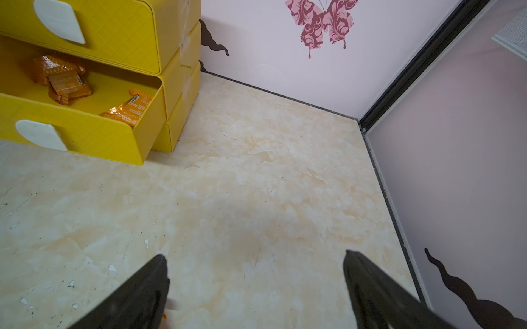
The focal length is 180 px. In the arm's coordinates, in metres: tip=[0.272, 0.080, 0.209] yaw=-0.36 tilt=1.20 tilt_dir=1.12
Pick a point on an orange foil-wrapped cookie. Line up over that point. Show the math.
Orange foil-wrapped cookie: pixel (57, 71)
Going straight down, the gripper lands at: (223, 305)
Gap right in the image ≈ -0.277 m
Gap up in the image ≈ 0.236 m
Image right, in the arm's axes = (cos(yaw), sin(yaw)) = (cos(-0.36), sin(-0.36)) = (0.936, -0.352)
Image up, in the arm's axes = (-sin(yaw), cos(yaw)) = (0.352, 0.936)
Move = gap right × image right + gap up × image up = -0.277 × (0.936, -0.352) + 0.236 × (0.352, 0.936) = (-0.176, 0.318) m
New position = tip + move = (0.272, 0.080) + (-0.176, 0.318) = (0.096, 0.398) m
Distance to move = √((-0.176)² + 0.318²) = 0.363 m
Lined up to begin with (within 0.02 m)? 0.363 ≥ 0.02, so no
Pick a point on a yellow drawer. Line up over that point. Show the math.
Yellow drawer: pixel (165, 143)
Going straight down, the gripper lands at: (223, 305)
Gap right in the image ≈ -0.131 m
Gap up in the image ≈ 0.209 m
Image right, in the arm's axes = (cos(yaw), sin(yaw)) = (cos(-0.36), sin(-0.36)) = (0.936, -0.352)
Image up, in the arm's axes = (-sin(yaw), cos(yaw)) = (0.352, 0.936)
Move = gap right × image right + gap up × image up = -0.131 × (0.936, -0.352) + 0.209 × (0.352, 0.936) = (-0.049, 0.242) m
New position = tip + move = (0.272, 0.080) + (-0.049, 0.242) = (0.223, 0.322) m
Distance to move = √((-0.049)² + 0.242²) = 0.247 m
Lined up to begin with (within 0.02 m)? 0.247 ≥ 0.02, so no
